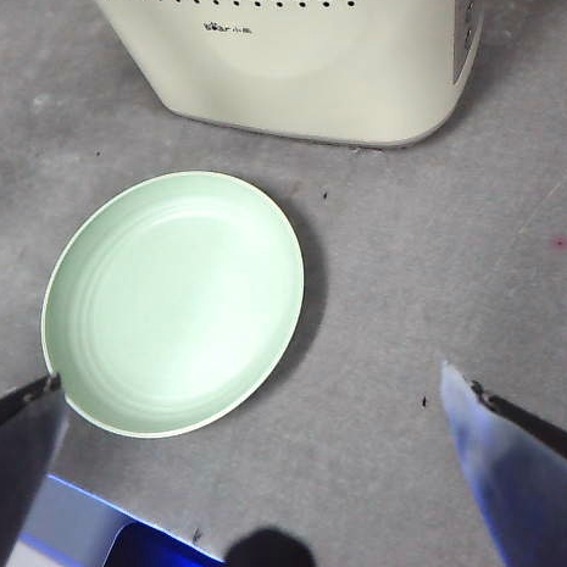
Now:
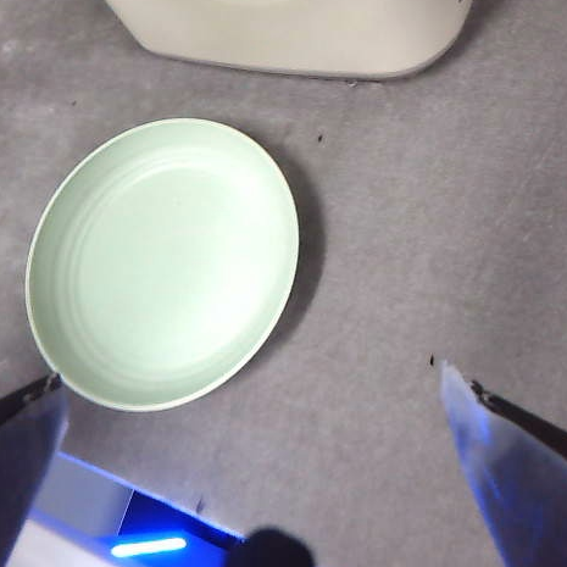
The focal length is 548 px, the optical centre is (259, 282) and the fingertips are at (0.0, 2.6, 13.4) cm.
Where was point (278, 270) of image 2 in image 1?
[282, 311]
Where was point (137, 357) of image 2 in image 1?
[143, 388]
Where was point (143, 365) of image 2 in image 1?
[149, 395]
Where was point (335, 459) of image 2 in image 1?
[331, 492]
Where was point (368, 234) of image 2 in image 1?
[367, 283]
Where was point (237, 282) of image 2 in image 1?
[242, 321]
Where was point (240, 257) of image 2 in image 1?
[247, 299]
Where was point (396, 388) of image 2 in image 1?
[390, 426]
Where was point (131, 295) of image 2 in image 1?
[141, 329]
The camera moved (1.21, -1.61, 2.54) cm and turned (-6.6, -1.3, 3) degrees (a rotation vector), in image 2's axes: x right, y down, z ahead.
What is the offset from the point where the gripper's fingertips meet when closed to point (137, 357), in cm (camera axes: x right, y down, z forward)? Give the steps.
In image 1: (143, 388)
Lens distortion: small
Without the rotation = (143, 388) rotated by (6.6, 1.3, -3) degrees = (162, 329)
Parallax in y = 329 − 357 = -28 px
Pixels from centre = 329 − 282 = 47 px
Depth = (focal length × move down − pixels from centre × move ahead) ÷ parallax = (548 × (-1.61) − 47 × 2.54) ÷ (-28) = (-882.28 − 119.38) ÷ (-28) = -1001.66 ÷ (-28) = 35.8 cm
Right of the camera = (x − centre x) × depth ÷ focal length = (137 − 259) × 35.8 ÷ 548 = -8.0 cm
Down from the camera = (y − centre y) × depth ÷ focal length = (357 − 282) × 35.8 ÷ 548 = 4.9 cm
Offset = (right, down, depth) − fingertips = (-8.0, 4.9, 35.8) − (0.0, 2.6, 13.4) = (-8.0, 2.3, 22.4) cm
Between the fingers? no
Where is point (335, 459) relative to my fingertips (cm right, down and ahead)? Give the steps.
In image 1: (331, 492)
Lens distortion: small
Without the rotation = (331, 492) rotated by (6.6, 1.3, -3) degrees = (350, 419)
Parallax in y = 419 − 459 = -40 px
Pixels from centre = 419 − 282 = 137 px
Depth = (focal length × move down − pixels from centre × move ahead) ÷ parallax = (548 × (-1.61) − 137 × 2.54) ÷ (-40) = (-882.28 − 347.98) ÷ (-40) = -1230.26 ÷ (-40) = 30.8 cm
Right of the camera = (x − centre x) × depth ÷ focal length = (335 − 259) × 30.8 ÷ 548 = 4.3 cm
Down from the camera = (y − centre y) × depth ÷ focal length = (459 − 282) × 30.8 ÷ 548 = 9.9 cm
Offset = (right, down, depth) − fingertips = (4.3, 9.9, 30.8) − (0.0, 2.6, 13.4) = (4.3, 7.3, 17.4) cm
Between the fingers? no
